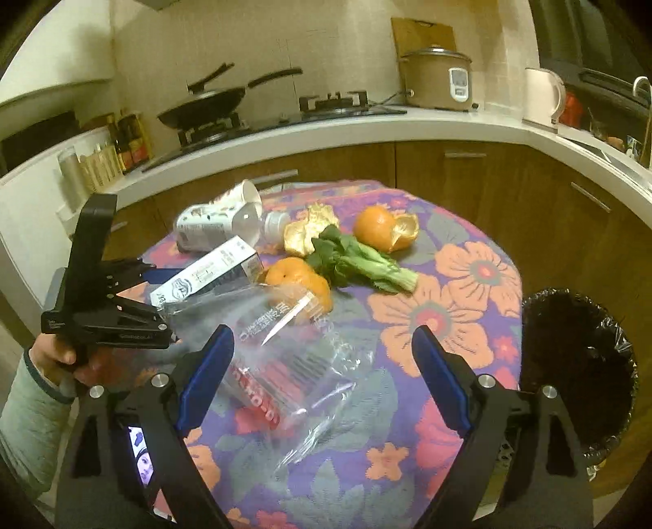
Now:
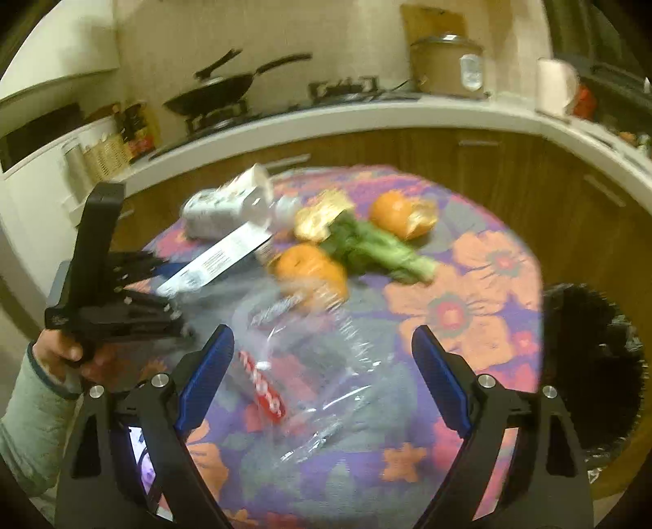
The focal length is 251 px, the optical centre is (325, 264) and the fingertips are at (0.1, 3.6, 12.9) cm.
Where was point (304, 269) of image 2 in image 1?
[291, 281]
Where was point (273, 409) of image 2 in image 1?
[264, 412]
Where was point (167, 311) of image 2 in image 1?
[156, 320]
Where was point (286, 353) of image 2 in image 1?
[274, 359]
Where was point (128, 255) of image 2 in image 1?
[122, 262]
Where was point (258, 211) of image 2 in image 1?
[248, 225]
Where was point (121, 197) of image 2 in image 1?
[114, 209]
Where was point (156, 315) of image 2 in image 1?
[145, 324]
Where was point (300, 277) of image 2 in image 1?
[288, 288]
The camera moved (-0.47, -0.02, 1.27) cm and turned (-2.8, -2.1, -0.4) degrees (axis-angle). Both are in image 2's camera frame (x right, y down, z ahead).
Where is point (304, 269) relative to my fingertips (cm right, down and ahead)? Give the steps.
In image 1: (291, 281)
Lens distortion: small
With the camera's turn undone = (291, 281) rotated by (2.8, 2.1, 0.4) degrees = (300, 268)
Parallax in x = 300 - 304 = -4 px, too small to triangulate
Depth by eye ~ 21.2 cm
Right of the camera = (x - centre x) * depth / focal length = (304 - 325) * 21.2 / 251 = -1.8 cm
Down from the camera = (y - centre y) * depth / focal length = (269 - 264) * 21.2 / 251 = 0.4 cm
From the fingertips = (right, down, depth) - fingertips = (-1.8, 0.4, 21.2) - (0.1, 3.6, 12.9) = (-1.9, -3.2, 8.3) cm
Between the fingers? no
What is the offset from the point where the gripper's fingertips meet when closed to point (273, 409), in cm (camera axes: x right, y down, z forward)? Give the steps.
In image 1: (264, 412)
Lens distortion: too large to triangulate
Depth by eye ~ 14.8 cm
Right of the camera ~ -3.6 cm
Down from the camera ~ 10.0 cm
From the fingertips = (right, down, depth) - fingertips = (-3.6, 10.0, 14.8) - (0.1, 3.6, 12.9) = (-3.7, 6.4, 1.9) cm
Between the fingers? no
